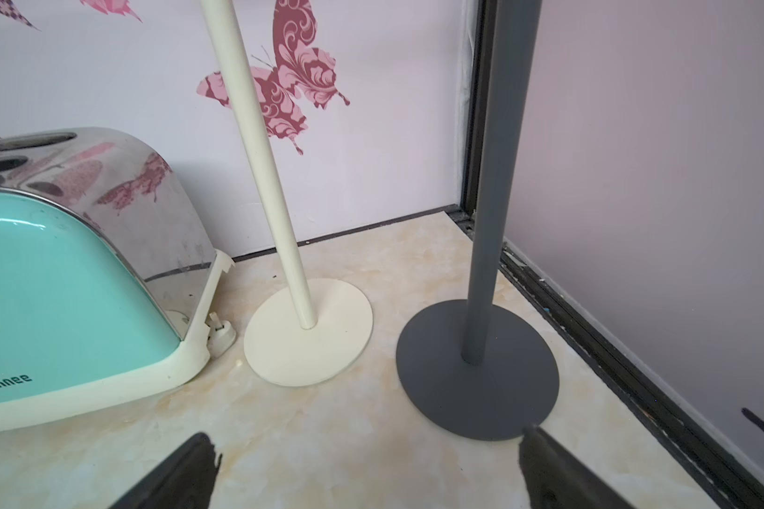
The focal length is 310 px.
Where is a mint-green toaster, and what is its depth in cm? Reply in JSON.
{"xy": [77, 267], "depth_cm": 21.5}
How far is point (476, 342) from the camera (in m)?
0.266
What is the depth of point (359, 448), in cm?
24.4
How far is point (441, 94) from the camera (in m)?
0.460
